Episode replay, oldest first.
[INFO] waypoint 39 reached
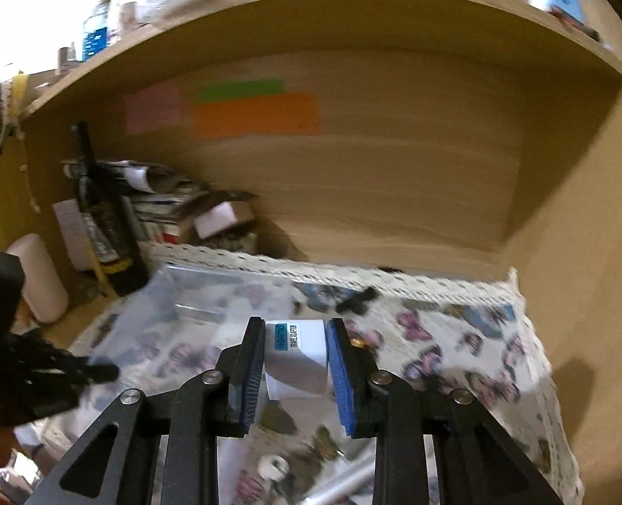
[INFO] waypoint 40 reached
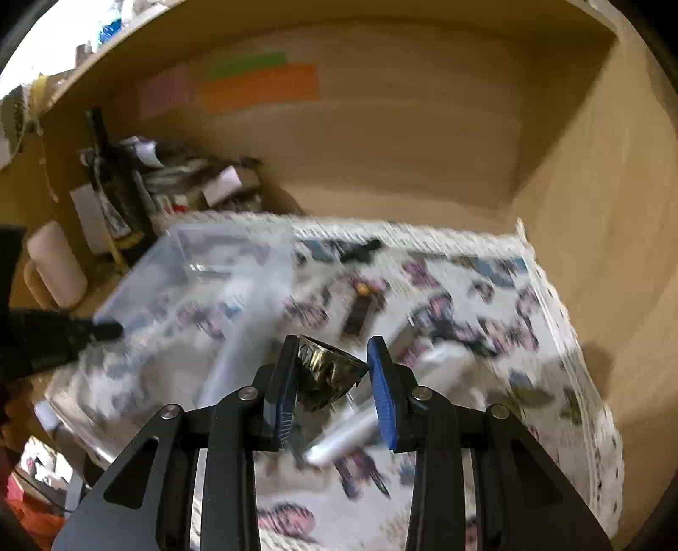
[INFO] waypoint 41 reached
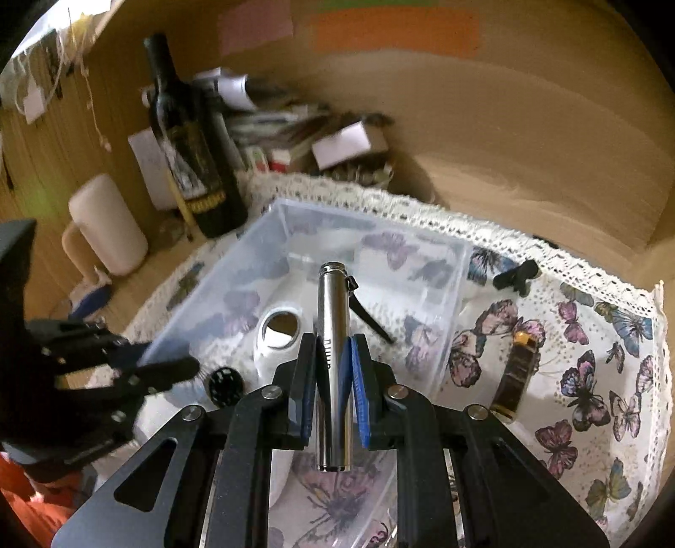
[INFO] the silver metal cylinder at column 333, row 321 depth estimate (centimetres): 11.9
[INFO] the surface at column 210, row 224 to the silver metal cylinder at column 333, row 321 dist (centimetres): 26.2
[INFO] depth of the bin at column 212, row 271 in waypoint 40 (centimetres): 32.3
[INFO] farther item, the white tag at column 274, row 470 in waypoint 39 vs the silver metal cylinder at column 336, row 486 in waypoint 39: white tag
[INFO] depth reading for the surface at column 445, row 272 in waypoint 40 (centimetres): 30.8
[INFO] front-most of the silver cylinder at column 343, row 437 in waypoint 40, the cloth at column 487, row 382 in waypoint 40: silver cylinder
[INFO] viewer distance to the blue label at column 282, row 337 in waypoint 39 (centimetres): 10.9
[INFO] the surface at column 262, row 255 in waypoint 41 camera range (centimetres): 21.4
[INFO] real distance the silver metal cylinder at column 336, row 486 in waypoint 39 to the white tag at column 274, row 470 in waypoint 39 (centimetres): 5.8
